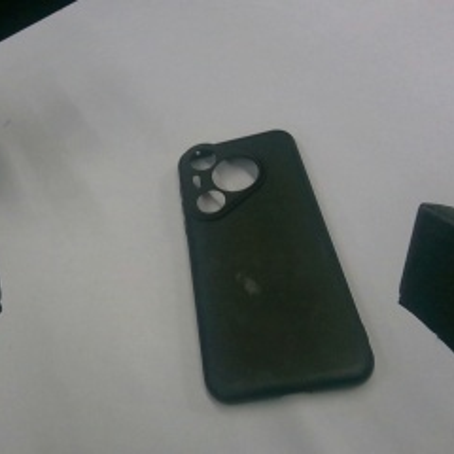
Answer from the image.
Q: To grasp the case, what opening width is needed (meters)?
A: 0.076 m.
